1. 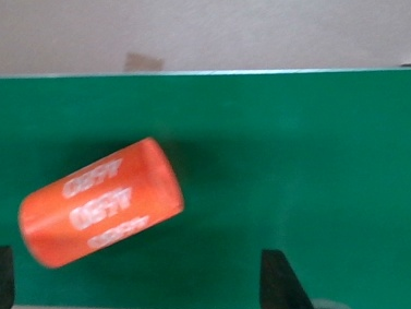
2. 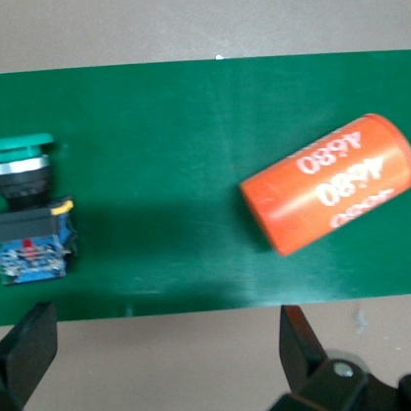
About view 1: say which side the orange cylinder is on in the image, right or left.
Left.
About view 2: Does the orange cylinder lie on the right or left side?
Right.
